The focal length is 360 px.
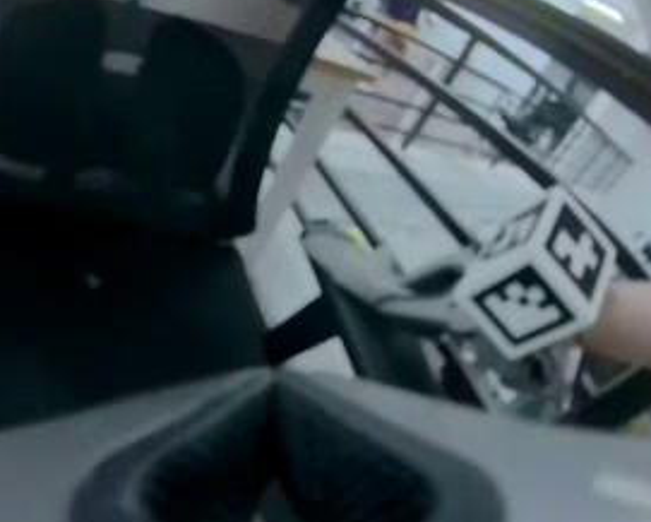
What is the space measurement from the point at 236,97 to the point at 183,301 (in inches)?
11.41

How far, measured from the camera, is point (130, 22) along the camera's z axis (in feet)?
0.997

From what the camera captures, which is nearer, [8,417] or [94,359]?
[8,417]

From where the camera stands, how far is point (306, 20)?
1.267 ft

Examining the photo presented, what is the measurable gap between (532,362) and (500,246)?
11.8 centimetres

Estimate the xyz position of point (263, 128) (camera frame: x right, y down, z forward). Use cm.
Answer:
(-7.9, -17.2, 44.2)

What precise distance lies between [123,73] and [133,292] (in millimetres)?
286

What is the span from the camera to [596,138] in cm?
394.5

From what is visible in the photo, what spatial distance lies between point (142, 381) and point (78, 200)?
0.839 ft

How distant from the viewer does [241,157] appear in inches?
18.06

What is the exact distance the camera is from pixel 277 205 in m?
0.844

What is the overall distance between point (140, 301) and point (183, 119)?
251mm

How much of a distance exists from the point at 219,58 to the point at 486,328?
38.8 centimetres

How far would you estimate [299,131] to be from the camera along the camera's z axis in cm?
70.2

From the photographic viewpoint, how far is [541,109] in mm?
3400

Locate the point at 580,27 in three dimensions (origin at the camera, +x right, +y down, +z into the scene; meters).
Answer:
(0.385, -0.315, 0.412)

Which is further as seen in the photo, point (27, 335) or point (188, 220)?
point (188, 220)

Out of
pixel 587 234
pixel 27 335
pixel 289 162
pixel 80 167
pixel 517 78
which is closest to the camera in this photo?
pixel 587 234

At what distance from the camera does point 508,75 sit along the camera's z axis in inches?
120.20

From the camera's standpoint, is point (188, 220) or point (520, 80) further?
point (520, 80)

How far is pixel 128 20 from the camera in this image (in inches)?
11.86

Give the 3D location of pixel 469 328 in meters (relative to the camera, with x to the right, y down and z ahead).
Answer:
(0.107, 0.052, 0.269)

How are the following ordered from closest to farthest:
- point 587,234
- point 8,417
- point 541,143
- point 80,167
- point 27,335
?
point 587,234 < point 8,417 < point 27,335 < point 80,167 < point 541,143
